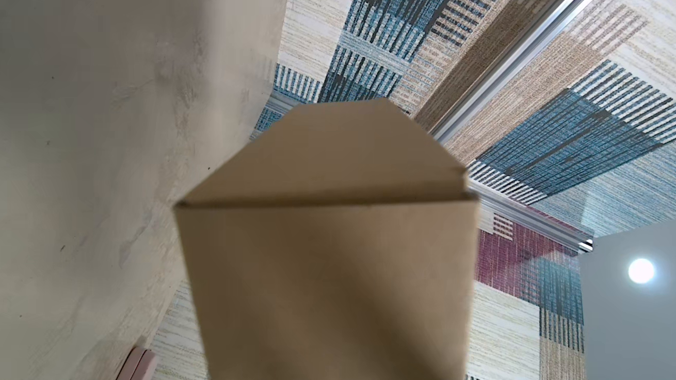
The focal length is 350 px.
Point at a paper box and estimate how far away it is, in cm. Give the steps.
Position in the image: (328, 229)
Opposite edges: (196, 310), (469, 307)
Span in the image = sqrt((469 - 196)**2 + (310 - 307)**2) = 273 px
Real span ~ 4.7 cm
Depth = focal length * real span / span in the image = 350 * 4.7 / 273 = 6.0 cm
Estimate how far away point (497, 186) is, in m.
0.884
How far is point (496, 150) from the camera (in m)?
0.779
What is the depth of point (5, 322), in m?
0.190
